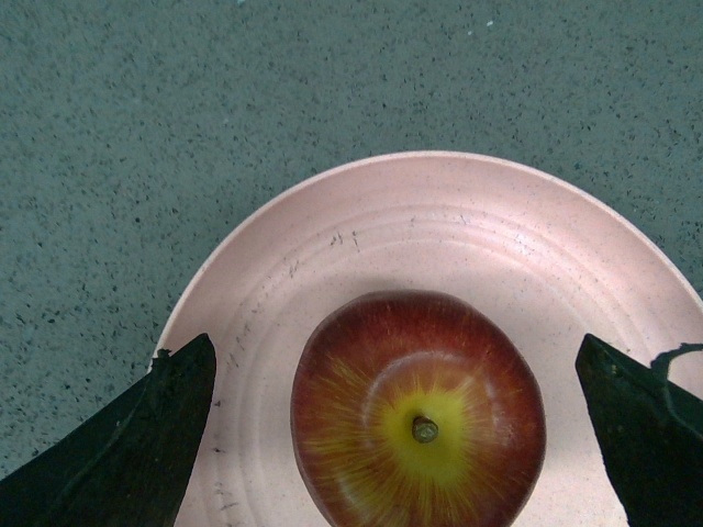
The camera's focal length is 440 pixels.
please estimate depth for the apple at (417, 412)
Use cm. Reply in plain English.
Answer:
The depth at the apple at (417, 412) is 11.2 cm.
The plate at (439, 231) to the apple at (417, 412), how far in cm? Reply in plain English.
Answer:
The Euclidean distance from the plate at (439, 231) to the apple at (417, 412) measures 10.2 cm.
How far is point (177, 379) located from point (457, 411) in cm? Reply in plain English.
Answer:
The segment joining point (177, 379) and point (457, 411) has a length of 6.9 cm.
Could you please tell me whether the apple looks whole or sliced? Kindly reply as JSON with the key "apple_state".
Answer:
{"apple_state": "whole"}
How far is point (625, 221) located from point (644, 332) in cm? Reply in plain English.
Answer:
The Euclidean distance from point (625, 221) to point (644, 332) measures 4.7 cm.
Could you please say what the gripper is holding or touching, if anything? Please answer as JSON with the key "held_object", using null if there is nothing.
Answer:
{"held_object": null}
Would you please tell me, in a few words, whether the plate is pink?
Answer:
Yes, it's light pink.
